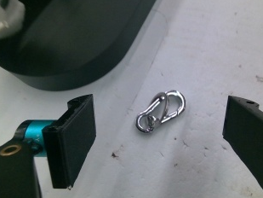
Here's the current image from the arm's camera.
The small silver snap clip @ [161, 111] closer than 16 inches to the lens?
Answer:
Yes
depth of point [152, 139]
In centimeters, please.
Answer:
About 15.4 centimeters
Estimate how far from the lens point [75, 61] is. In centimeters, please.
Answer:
About 19.8 centimeters
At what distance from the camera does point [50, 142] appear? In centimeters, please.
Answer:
About 7.0 centimeters
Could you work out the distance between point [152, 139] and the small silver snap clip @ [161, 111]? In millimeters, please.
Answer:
About 26 millimeters
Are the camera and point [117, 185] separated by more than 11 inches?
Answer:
No
